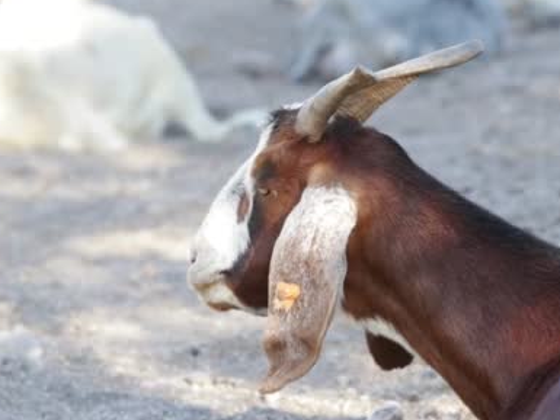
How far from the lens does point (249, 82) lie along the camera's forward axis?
2135 centimetres

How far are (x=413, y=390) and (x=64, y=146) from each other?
767 centimetres

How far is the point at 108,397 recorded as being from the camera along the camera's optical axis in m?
10.1

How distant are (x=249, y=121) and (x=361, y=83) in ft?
36.3

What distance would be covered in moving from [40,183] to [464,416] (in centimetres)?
725

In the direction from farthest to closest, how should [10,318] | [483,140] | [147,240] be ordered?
[483,140], [147,240], [10,318]

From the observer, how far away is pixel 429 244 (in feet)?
24.0

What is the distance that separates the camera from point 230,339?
11.3 metres

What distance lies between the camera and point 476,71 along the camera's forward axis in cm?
2140

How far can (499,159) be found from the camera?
629 inches

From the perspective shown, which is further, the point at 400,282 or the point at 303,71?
the point at 303,71

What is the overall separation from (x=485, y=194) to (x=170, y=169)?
277 centimetres

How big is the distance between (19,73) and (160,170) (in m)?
0.92

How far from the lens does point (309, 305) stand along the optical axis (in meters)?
7.17

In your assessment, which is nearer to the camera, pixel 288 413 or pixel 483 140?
pixel 288 413

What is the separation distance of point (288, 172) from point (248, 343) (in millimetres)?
3741

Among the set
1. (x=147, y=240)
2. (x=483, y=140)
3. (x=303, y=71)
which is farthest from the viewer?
(x=303, y=71)

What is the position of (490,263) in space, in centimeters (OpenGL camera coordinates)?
(47, -12, -728)

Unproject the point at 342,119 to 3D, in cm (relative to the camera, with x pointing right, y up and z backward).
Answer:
(15, 21, -758)

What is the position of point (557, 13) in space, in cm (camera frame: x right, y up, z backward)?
(219, 155, -2550)

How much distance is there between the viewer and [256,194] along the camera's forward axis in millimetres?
7576

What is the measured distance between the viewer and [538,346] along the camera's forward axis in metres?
7.11

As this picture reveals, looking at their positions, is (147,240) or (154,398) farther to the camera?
(147,240)
